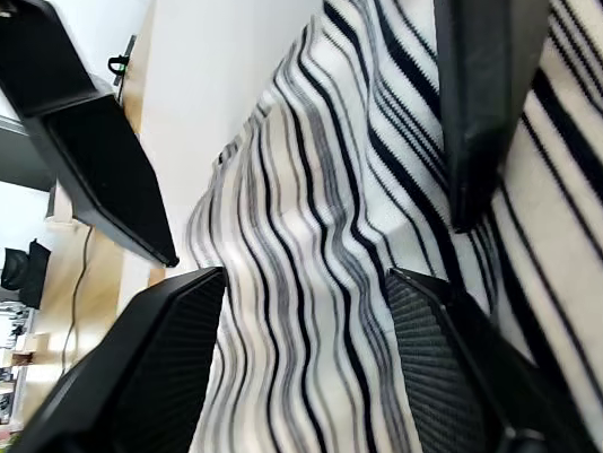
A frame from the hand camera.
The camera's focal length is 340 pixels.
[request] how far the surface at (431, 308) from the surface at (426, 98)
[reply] 6.9 cm.
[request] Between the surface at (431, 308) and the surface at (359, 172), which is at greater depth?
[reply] The surface at (359, 172).
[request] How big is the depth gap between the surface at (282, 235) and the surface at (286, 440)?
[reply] 3.1 cm.
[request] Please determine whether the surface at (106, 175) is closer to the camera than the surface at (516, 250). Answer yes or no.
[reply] No.
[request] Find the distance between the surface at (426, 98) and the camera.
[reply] 10.8 cm.
